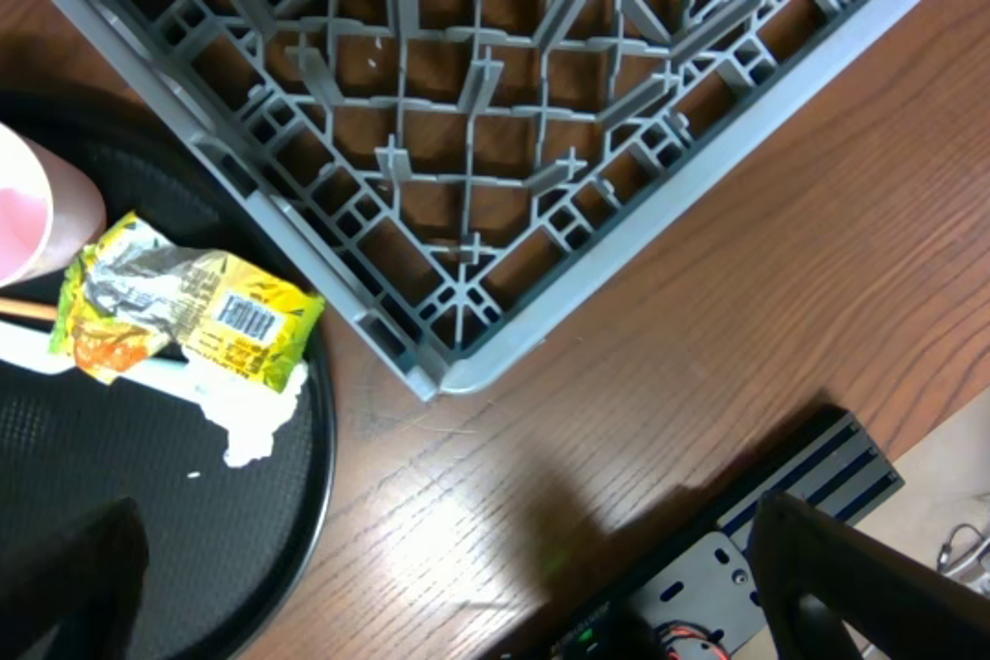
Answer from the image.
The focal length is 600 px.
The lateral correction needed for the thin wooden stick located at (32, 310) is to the left.
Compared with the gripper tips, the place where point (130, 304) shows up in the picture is higher.
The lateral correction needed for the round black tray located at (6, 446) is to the left.
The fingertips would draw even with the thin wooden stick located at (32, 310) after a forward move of 22.5 cm.
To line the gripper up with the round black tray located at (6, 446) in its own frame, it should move 25.4 cm to the left and 13.2 cm down.
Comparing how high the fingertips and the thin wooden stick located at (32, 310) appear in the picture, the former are lower.
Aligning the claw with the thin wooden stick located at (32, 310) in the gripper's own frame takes 23.0 cm to the left and 5.6 cm down.
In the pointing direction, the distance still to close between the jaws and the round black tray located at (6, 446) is 20.5 cm.
